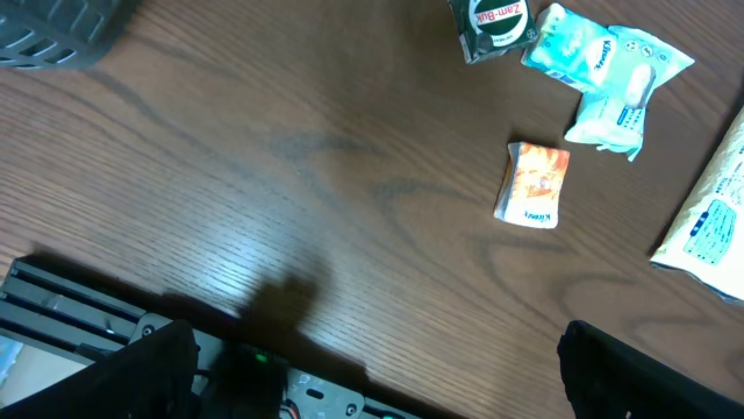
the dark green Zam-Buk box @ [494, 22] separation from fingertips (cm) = 32.3
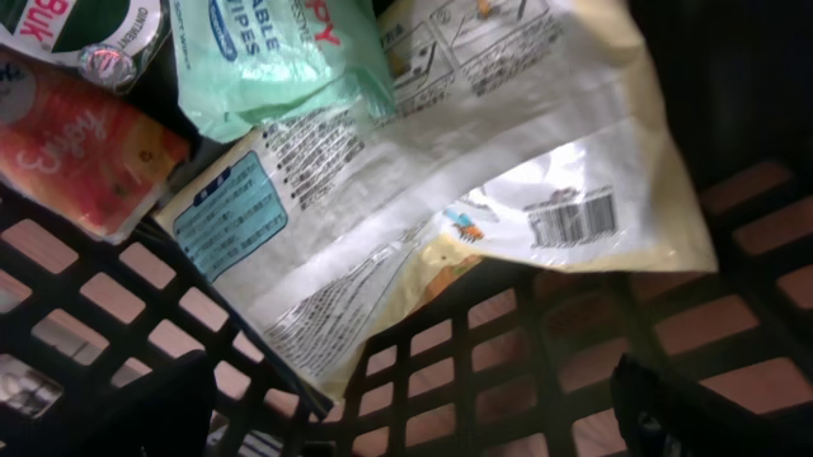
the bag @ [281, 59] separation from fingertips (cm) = 9.0
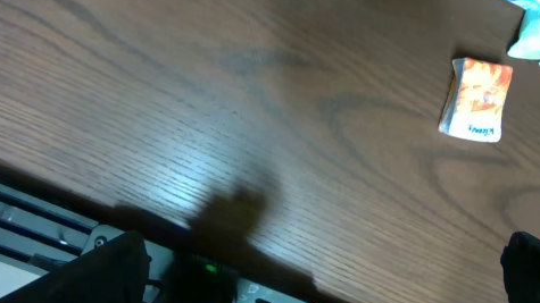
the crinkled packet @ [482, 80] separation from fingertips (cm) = 28.9
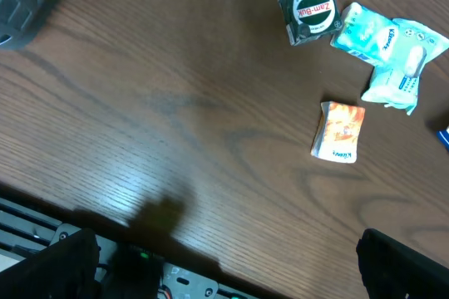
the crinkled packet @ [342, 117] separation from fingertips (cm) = 28.9
